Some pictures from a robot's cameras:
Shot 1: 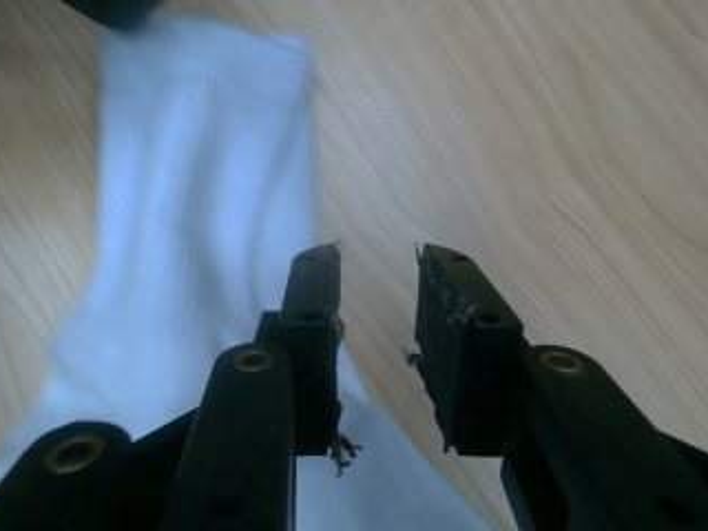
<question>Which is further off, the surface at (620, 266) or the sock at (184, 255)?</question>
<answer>The surface at (620, 266)</answer>
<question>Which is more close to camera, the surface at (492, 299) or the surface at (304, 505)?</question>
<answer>The surface at (492, 299)</answer>
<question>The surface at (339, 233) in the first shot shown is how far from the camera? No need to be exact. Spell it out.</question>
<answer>One hundred sixty-seven millimetres</answer>
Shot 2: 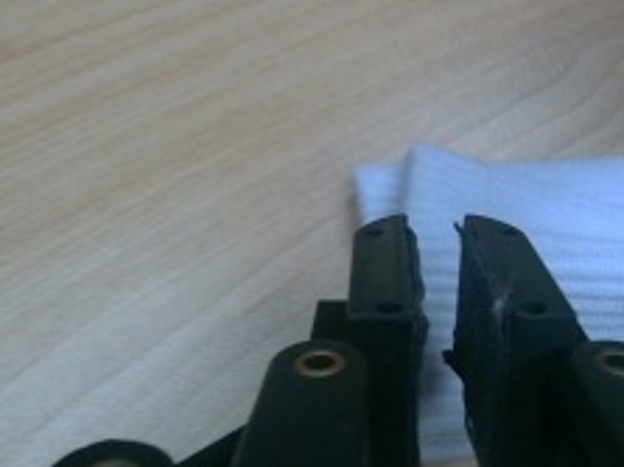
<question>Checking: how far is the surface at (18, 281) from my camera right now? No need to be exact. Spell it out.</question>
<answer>One hundred fifty-three millimetres</answer>
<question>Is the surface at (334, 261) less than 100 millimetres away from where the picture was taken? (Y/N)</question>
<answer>N</answer>
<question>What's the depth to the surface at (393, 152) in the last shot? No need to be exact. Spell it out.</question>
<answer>One hundred sixty-three millimetres</answer>
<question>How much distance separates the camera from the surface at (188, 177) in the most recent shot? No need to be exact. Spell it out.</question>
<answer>One hundred sixty-four millimetres</answer>
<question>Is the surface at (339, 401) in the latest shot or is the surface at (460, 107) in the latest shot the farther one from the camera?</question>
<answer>The surface at (460, 107) in the latest shot</answer>
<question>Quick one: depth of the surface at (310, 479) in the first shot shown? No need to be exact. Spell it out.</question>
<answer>One hundred forty-seven millimetres</answer>
